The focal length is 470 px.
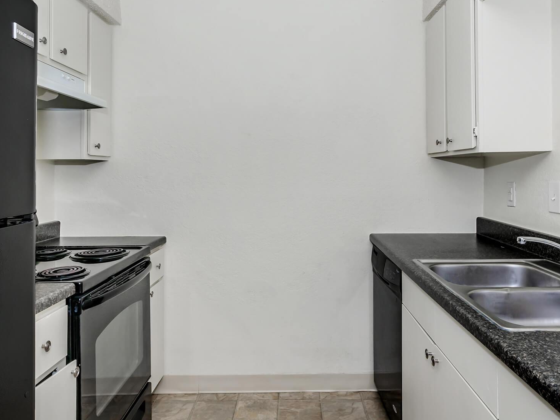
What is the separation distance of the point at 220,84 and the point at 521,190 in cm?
169

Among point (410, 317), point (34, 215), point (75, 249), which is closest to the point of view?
point (34, 215)

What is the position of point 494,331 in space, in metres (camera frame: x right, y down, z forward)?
(0.47, 0.27, 1.00)

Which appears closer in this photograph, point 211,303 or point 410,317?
point 410,317

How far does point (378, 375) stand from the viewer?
248cm

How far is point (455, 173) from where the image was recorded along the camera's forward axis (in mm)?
2647

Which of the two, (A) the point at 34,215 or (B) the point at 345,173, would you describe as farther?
(B) the point at 345,173

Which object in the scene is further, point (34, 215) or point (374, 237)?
point (374, 237)

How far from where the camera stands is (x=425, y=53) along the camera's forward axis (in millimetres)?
2621

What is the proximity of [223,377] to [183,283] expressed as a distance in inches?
23.4

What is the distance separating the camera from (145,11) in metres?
2.72

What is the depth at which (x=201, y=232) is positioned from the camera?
2.72 m

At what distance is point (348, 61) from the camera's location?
8.74 ft

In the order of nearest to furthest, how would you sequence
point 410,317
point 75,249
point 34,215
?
point 34,215
point 410,317
point 75,249

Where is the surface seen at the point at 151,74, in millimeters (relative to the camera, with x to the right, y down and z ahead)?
(-718, -759, 2719)

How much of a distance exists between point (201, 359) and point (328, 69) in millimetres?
1820

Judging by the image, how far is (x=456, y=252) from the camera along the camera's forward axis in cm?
204

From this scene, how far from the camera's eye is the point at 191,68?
2709mm

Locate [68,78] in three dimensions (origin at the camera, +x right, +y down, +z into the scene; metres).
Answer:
(-0.95, -0.59, 2.21)

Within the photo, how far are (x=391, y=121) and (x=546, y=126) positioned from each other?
0.89 m

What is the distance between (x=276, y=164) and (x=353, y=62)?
2.37 ft

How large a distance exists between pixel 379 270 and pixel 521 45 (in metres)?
1.21

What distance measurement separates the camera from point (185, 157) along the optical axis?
2.71 meters
